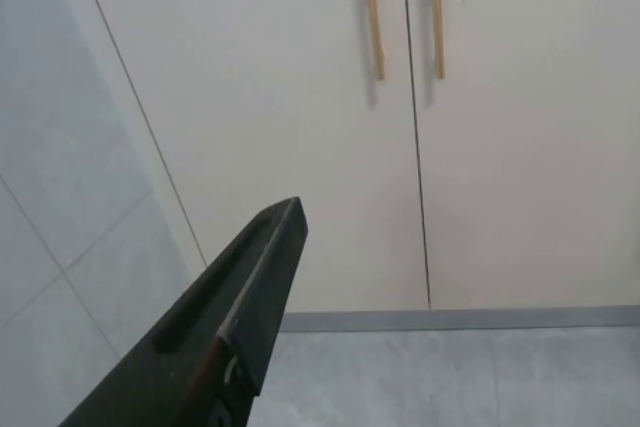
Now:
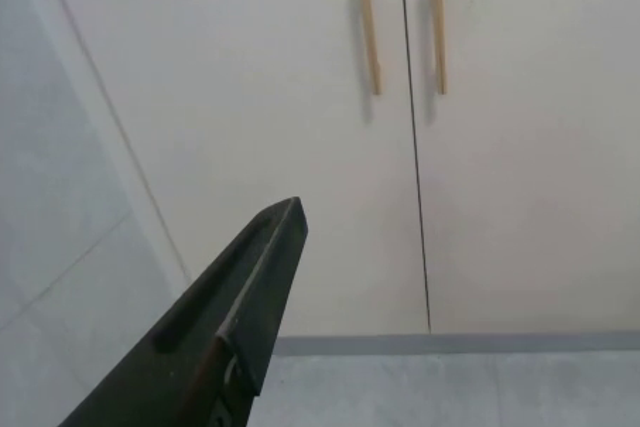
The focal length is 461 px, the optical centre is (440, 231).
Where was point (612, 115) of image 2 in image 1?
[597, 99]
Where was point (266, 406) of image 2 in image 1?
[273, 379]
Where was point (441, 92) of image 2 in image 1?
[440, 77]
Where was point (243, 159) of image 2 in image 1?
[257, 141]
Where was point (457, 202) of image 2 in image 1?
[454, 183]
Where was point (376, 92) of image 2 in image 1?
[380, 78]
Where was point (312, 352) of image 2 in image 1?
[318, 330]
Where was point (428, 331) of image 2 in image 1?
[429, 307]
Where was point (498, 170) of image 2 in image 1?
[492, 151]
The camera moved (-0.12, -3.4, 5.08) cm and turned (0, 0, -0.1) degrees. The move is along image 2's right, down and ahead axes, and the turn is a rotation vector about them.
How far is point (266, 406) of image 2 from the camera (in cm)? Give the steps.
Match in image 1: (273, 379)
Lens distortion: small
Without the rotation = (273, 379) rotated by (0, 0, 0.1) degrees = (273, 379)
Disparity in y = 379 - 406 = -27 px
Pixels from centre = 379 - 231 = 148 px
Depth = (focal length × move down - pixels from centre × move ahead) / disparity = (461 × (-3.4) - 148 × 5.08) / (-27) = (-1567.4 - 751.84) / (-27) = -2319.24 / (-27) = 85.9 cm
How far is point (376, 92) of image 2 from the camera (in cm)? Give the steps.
Match in image 1: (380, 78)
Lens distortion: small
Without the rotation = (380, 78) rotated by (0, 0, 0.1) degrees = (380, 78)
Disparity in y = 78 - 92 = -14 px
Pixels from centre = 78 - 231 = -153 px
Depth = (focal length × move down - pixels from centre × move ahead) / disparity = (461 × (-3.4) - (-153) × 5.08) / (-14) = (-1567.4 - (-777.24)) / (-14) = -790.16 / (-14) = 56.4 cm
